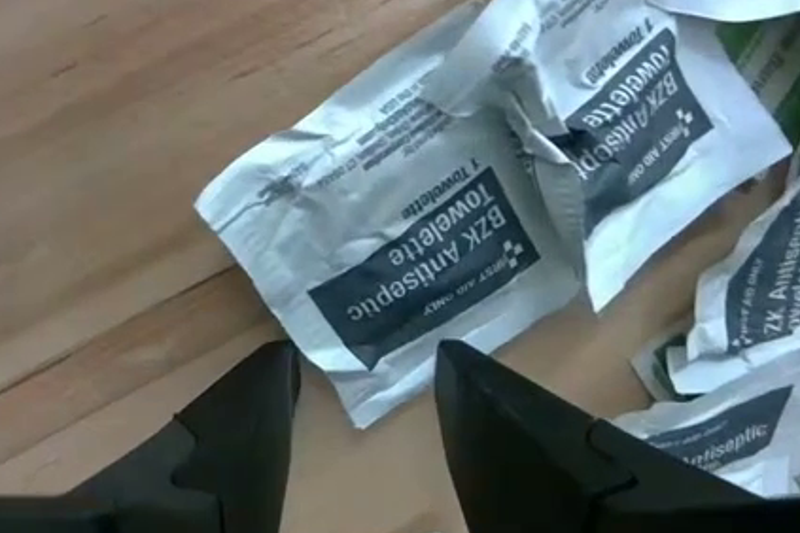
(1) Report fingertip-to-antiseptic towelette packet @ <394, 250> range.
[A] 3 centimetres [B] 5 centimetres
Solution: A
